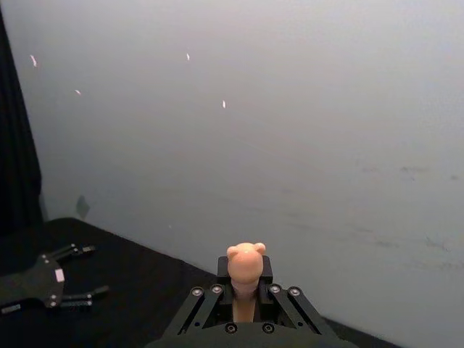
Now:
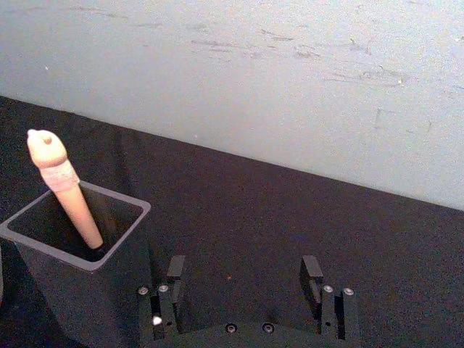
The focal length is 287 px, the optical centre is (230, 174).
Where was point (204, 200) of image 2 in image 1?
out of view
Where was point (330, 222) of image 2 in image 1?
out of view
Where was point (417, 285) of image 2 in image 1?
out of view
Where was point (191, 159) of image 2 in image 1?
hidden
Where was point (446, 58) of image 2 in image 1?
out of view
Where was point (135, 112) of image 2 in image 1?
hidden
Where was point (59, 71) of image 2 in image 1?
[179, 230]
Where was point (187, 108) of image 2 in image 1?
[279, 270]
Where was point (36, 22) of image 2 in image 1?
[170, 198]
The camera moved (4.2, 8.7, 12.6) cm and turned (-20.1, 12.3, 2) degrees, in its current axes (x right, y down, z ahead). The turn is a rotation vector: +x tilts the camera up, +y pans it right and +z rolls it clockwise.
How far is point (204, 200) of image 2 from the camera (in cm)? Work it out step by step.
In image 1: out of view, so can't triangulate
Depth ≈ 36.2 cm
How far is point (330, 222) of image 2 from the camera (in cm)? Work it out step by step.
In image 1: out of view, so can't triangulate
Depth ≈ 34.9 cm
